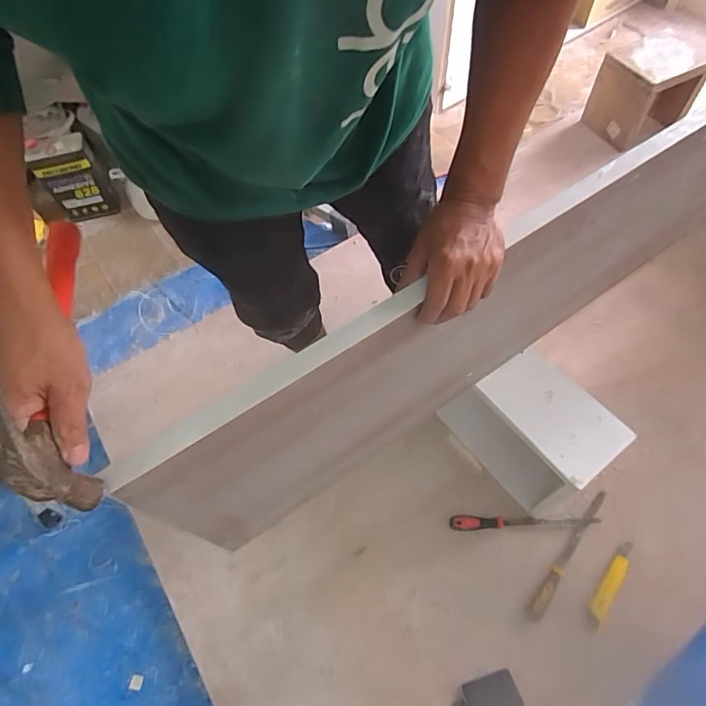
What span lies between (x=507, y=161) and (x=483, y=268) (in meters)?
0.10

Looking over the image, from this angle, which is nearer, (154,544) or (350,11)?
(350,11)

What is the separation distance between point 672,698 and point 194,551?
0.94m

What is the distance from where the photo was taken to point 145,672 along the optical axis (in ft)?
2.96

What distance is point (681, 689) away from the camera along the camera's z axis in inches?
32.74

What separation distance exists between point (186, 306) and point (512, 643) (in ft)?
3.64

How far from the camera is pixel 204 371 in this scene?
3.826 feet

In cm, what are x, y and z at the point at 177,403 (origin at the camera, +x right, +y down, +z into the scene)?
(-42.5, 12.3, 112.0)

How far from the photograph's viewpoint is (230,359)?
3.781 ft

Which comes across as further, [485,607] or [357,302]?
[357,302]

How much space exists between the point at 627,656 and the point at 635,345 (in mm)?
671

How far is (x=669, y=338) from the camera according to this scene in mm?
1165

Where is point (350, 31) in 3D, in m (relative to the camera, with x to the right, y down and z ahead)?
(-0.002, -0.200, 0.288)

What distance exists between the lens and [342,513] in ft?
3.29

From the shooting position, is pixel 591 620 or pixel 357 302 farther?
pixel 357 302

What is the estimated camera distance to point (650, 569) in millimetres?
896

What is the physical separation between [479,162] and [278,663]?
0.93m

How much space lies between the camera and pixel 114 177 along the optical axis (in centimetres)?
141.2

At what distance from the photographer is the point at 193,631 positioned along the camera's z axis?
2.955ft

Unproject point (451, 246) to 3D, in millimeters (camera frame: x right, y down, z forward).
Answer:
(94, -102, 444)

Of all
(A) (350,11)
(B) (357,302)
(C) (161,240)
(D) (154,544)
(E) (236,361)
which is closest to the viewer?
(A) (350,11)

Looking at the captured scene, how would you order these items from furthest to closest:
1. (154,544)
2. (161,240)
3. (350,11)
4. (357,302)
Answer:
(161,240), (357,302), (154,544), (350,11)

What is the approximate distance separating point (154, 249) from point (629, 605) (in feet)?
4.91
